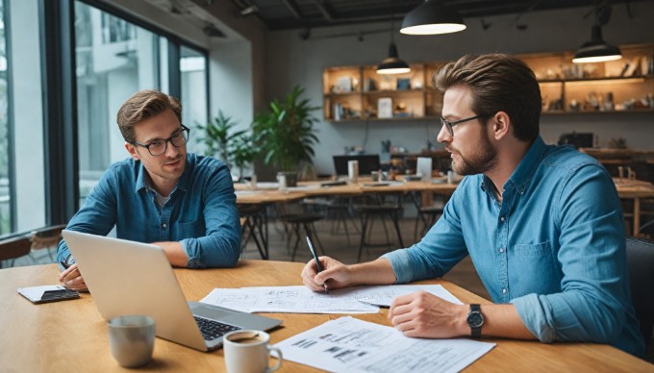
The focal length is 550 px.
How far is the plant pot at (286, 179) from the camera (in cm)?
535.2
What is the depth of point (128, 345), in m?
1.027
